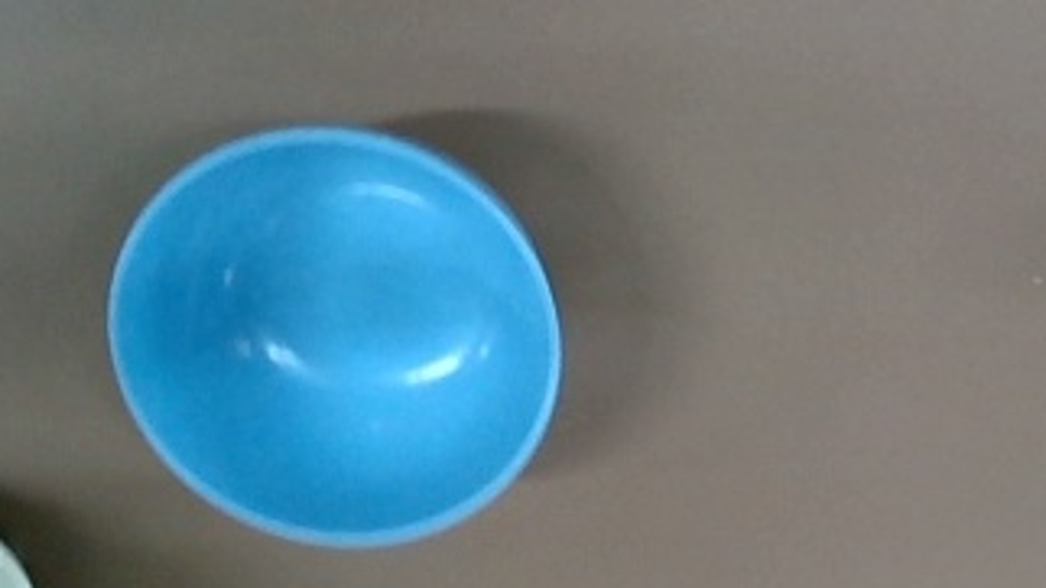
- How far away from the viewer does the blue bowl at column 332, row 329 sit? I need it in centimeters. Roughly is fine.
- That's 42 centimeters.
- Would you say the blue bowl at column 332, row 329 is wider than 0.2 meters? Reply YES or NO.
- NO
